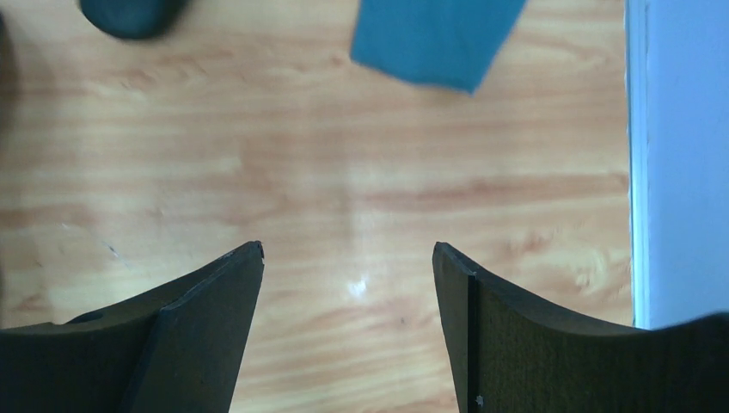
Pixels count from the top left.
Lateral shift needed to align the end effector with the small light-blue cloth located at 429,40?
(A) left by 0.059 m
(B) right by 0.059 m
(B) right by 0.059 m
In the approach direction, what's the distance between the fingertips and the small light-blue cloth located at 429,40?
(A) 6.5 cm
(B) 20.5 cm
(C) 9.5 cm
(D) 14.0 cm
(B) 20.5 cm
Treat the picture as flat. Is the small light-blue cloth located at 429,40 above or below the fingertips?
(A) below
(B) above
(B) above
